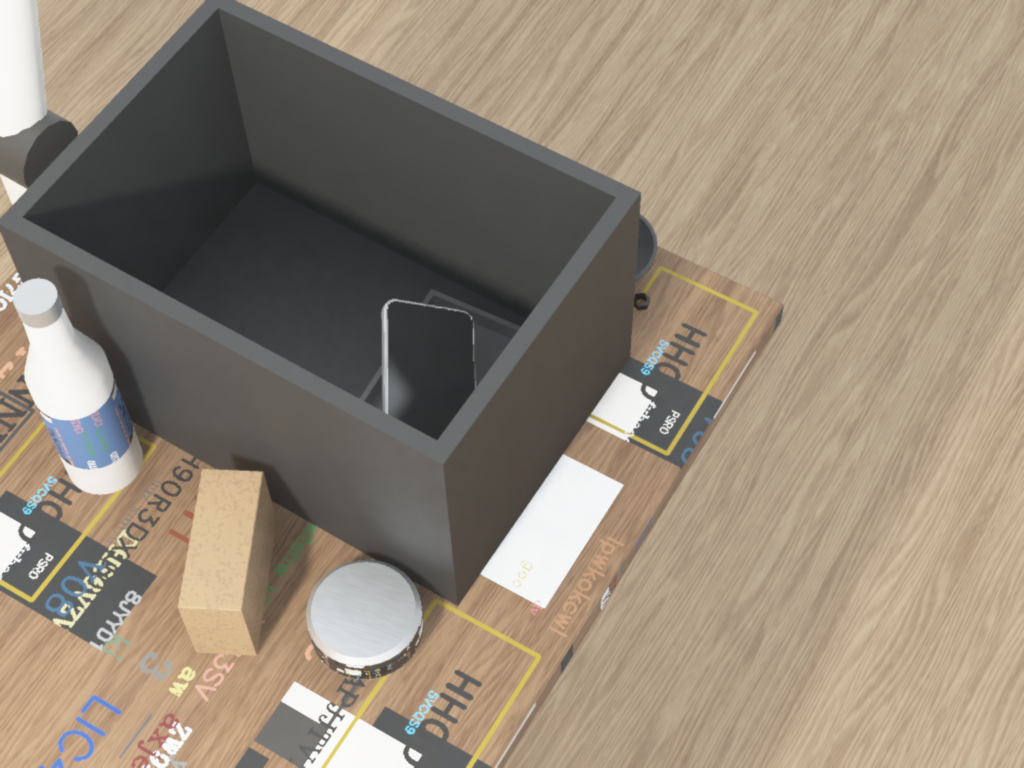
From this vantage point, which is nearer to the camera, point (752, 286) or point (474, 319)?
point (474, 319)

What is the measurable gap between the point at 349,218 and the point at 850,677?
3.337 feet

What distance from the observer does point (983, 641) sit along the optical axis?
2.265 meters

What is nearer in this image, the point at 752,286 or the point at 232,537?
the point at 232,537

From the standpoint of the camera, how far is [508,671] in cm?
135.4

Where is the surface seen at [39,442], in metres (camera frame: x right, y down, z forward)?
(-0.378, 0.047, 1.464)

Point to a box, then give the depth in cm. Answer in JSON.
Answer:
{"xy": [228, 562], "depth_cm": 131.4}

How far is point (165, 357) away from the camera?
1.323 m

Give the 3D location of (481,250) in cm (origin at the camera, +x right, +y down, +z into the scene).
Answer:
(-2.4, -10.7, 146.9)

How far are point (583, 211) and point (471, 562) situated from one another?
27.2cm

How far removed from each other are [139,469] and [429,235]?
299mm

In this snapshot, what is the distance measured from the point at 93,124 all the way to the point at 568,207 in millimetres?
355

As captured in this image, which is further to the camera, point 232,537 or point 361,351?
point 361,351

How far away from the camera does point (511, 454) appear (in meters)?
1.322

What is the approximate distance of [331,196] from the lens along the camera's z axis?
153.9 centimetres

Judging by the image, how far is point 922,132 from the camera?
268.8cm

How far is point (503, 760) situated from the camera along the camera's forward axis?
1332mm

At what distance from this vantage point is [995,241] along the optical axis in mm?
2583
